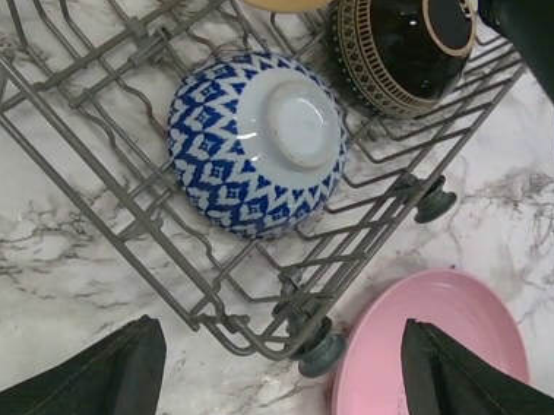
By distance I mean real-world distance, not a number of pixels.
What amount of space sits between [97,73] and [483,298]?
0.32 meters

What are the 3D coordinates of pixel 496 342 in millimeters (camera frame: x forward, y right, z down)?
(459, 183, 113)

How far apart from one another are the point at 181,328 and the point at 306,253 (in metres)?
0.10

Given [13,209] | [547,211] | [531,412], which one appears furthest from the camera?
[547,211]

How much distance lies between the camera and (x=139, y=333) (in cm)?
12.9

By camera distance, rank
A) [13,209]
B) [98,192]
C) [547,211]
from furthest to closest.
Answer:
[547,211], [98,192], [13,209]

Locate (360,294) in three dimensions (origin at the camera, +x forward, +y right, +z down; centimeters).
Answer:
(41.4, 6.1, 6.4)

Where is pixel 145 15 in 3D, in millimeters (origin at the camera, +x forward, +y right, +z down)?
(361, -79, -115)

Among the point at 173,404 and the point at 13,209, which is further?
the point at 173,404

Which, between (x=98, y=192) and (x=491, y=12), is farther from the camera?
(x=98, y=192)

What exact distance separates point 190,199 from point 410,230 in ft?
0.61

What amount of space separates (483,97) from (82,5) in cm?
33.4

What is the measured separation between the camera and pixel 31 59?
1.063ft

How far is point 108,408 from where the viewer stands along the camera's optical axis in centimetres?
10.7

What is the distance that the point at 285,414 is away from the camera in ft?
1.21

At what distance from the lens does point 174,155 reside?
33.3cm

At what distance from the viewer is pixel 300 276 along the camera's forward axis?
37.7 cm

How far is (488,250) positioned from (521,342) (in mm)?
84

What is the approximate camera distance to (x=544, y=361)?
0.51 metres

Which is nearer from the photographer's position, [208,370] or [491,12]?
[491,12]

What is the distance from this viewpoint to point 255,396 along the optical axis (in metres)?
0.36

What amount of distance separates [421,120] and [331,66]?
0.09 metres

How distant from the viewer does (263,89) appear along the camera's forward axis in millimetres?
322
